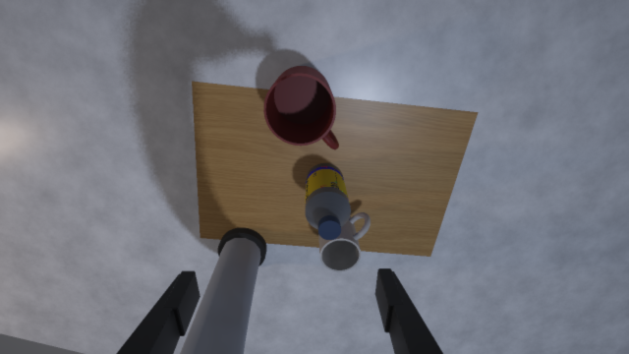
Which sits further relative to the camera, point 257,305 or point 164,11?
point 257,305

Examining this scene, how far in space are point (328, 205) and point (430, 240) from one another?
11.19 inches

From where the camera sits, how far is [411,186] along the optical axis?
0.547 metres

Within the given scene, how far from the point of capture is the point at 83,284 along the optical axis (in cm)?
63.0

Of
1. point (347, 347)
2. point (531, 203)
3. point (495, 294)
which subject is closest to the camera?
point (531, 203)

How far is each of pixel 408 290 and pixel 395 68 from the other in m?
0.448

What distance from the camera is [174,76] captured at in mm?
465

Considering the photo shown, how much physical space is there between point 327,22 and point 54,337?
2.867 ft

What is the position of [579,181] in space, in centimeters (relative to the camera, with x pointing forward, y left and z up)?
(54.8, -47.0, -0.8)

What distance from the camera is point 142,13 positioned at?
0.430 meters

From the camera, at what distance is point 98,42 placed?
1.459ft

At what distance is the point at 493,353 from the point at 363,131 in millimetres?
647

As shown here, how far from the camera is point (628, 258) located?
2.037 feet

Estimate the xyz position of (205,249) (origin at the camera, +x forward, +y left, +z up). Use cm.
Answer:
(59.8, 21.0, -14.0)

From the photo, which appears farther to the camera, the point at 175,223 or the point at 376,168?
the point at 175,223

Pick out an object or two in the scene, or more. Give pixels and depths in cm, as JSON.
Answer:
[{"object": "bottle", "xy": [326, 200], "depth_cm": 42.3}, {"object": "mug", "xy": [301, 107], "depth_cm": 48.3}]

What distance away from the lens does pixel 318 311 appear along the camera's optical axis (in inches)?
26.38

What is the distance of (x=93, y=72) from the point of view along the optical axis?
461 millimetres
